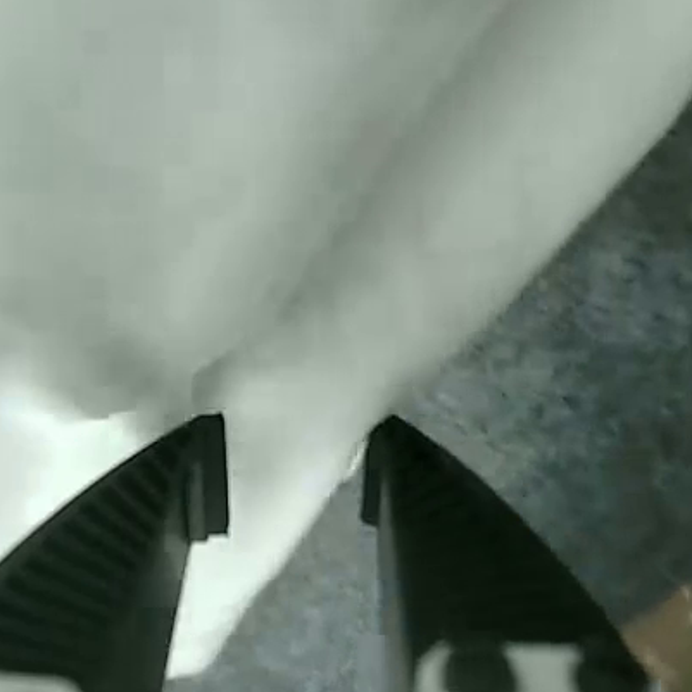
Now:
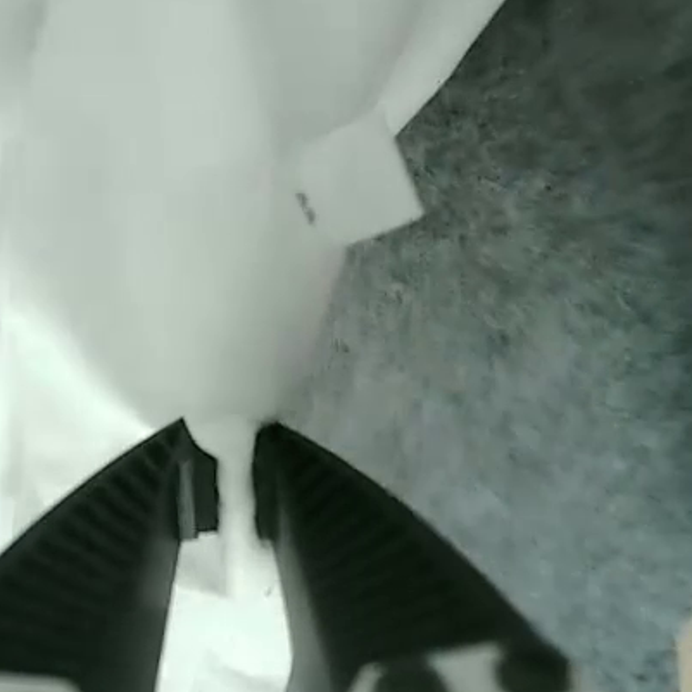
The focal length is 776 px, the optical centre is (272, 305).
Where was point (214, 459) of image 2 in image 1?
moved
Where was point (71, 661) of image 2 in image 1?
on the gripper
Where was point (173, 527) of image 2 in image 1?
on the gripper
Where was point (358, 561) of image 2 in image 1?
on the gripper
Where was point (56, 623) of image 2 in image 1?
on the gripper
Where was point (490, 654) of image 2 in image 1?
on the gripper
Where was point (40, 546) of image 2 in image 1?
on the gripper
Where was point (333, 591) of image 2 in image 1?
on the gripper
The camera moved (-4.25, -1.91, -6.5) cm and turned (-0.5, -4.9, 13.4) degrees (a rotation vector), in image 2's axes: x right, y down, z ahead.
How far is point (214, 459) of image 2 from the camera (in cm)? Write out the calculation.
Match in image 1: it moved, so can't triangulate
Depth by eye ≈ 12.5 cm
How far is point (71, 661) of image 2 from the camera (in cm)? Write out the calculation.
Match in image 1: it moves with the camera, so can't triangulate
Depth by eye ≈ 8.1 cm
